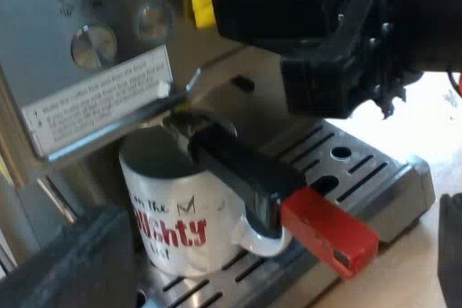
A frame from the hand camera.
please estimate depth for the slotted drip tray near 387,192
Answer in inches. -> 18.2 inches
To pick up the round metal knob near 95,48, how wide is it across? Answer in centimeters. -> 2.0 centimeters
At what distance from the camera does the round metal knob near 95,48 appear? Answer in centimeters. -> 23.1 centimeters
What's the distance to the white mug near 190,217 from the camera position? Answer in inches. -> 14.3 inches
